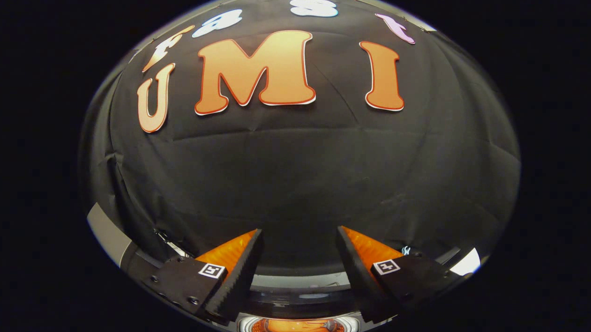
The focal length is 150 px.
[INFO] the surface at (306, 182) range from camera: 49.8 centimeters
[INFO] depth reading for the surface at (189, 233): 67.2 centimeters
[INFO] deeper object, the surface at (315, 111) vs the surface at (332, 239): the surface at (332, 239)
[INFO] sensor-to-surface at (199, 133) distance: 42.2 centimeters
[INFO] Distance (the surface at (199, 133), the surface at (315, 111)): 38.2 centimeters
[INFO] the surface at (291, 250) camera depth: 66.4 centimeters
